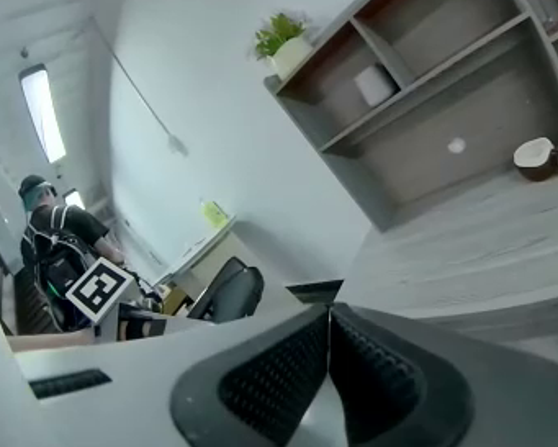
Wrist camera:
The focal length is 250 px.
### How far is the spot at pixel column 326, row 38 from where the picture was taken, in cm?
Roughly 47.8 centimeters.

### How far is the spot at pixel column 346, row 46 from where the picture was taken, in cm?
Roughly 57.0 centimeters.

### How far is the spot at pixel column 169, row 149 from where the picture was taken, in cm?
Roughly 164.3 centimeters.

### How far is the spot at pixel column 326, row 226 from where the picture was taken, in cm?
Roughly 120.4 centimeters.

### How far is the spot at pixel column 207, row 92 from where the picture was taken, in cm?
Roughly 109.9 centimeters.

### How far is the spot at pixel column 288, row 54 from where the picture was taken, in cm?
Roughly 58.3 centimeters.

